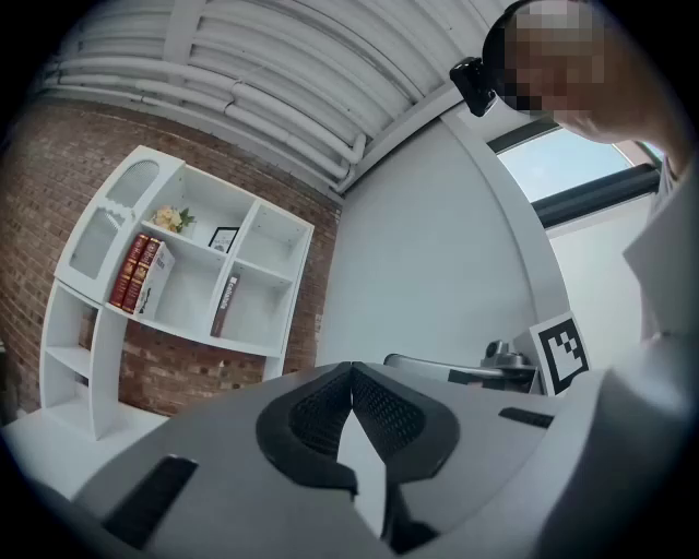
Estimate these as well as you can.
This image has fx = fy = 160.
<question>distance camera the brown book near (224,306)
In centimeters, please. Don't guess: give "absent" if it isn't shown.</question>
<answer>Its depth is about 49.7 cm.</answer>
<question>Would you say the spot at pixel (395,224) sits under 130 cm away from the camera?</question>
<answer>Yep</answer>
